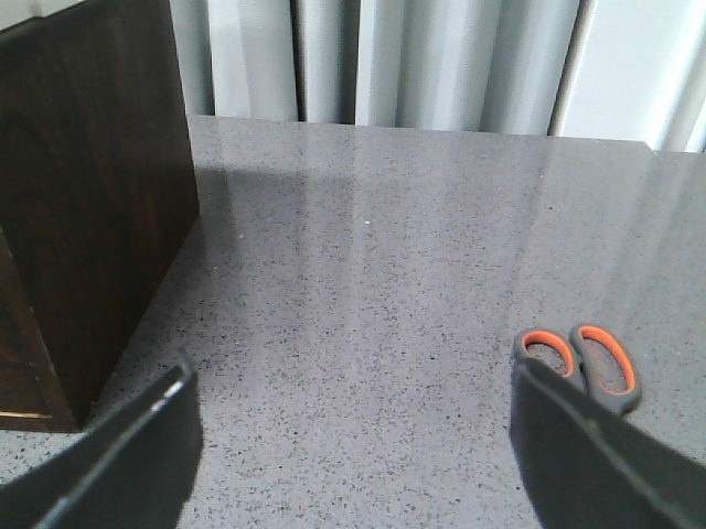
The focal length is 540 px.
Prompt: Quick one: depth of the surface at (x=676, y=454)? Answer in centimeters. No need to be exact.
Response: around 8 centimeters

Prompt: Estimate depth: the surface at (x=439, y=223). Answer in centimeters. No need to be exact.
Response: around 52 centimeters

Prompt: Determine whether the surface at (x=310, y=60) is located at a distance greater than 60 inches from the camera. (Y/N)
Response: N

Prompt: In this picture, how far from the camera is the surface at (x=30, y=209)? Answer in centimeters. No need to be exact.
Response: around 25 centimeters

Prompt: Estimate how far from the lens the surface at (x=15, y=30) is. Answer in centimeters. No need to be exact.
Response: around 24 centimeters

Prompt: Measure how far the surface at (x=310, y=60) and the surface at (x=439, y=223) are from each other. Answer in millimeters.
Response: around 299 millimeters

